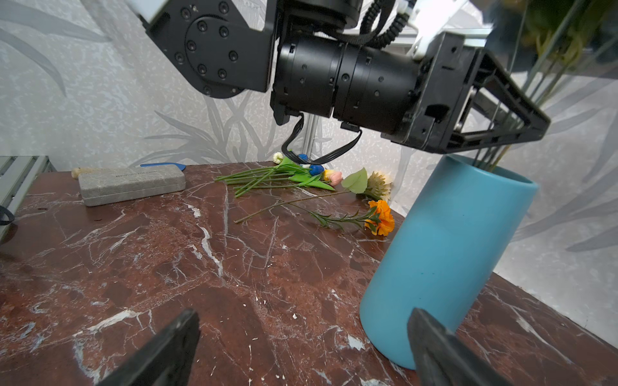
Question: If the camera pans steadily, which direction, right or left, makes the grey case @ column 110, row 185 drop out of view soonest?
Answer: right

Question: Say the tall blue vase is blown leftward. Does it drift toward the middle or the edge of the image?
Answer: the middle

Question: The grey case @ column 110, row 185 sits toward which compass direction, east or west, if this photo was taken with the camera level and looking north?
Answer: west

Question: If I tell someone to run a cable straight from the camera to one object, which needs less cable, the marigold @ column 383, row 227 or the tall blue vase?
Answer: the tall blue vase

